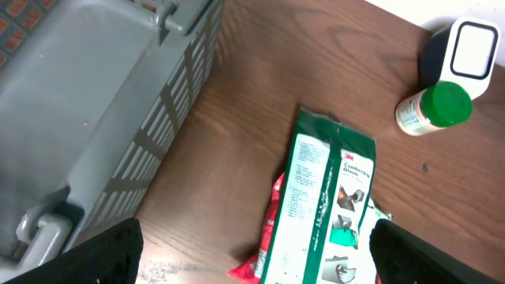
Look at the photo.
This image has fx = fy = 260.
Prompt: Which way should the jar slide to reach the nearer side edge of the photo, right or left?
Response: right

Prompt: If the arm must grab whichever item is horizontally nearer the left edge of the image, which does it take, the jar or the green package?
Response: the green package

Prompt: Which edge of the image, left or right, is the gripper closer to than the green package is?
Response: left

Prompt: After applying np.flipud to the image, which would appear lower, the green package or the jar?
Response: the jar

